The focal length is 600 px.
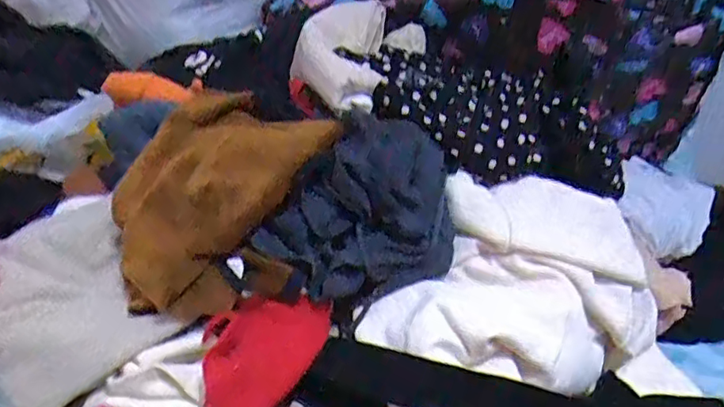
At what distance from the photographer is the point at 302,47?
80.0 cm

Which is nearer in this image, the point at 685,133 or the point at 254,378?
the point at 254,378

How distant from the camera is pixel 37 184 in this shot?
82.4 centimetres

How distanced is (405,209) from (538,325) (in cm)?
18.9

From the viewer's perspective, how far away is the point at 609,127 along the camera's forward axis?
38.00 inches

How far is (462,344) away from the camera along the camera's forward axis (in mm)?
592

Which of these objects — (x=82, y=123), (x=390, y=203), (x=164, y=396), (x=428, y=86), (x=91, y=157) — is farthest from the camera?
(x=91, y=157)

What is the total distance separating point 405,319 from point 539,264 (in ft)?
0.57

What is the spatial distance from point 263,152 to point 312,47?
19.4 centimetres

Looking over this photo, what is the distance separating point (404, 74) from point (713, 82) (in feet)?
2.04

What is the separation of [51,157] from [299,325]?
20.32 inches

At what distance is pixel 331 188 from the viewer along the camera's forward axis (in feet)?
2.14

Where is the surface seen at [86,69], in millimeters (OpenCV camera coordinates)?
(-449, -219, 972)

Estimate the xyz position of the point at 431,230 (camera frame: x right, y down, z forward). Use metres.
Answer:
(0.079, 0.030, 0.681)

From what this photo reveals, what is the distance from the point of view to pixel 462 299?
2.111 ft

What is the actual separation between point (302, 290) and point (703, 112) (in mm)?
931

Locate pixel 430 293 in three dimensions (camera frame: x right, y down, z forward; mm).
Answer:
(72, 94, 625)

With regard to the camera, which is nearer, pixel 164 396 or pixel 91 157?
pixel 164 396

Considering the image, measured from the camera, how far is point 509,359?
1.928 ft

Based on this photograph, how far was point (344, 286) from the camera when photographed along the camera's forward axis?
0.64 metres

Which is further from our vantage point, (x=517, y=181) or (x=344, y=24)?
(x=344, y=24)

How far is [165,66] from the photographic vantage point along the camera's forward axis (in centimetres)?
121.3

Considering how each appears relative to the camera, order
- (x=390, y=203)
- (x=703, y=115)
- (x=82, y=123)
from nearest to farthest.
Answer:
(x=390, y=203)
(x=82, y=123)
(x=703, y=115)
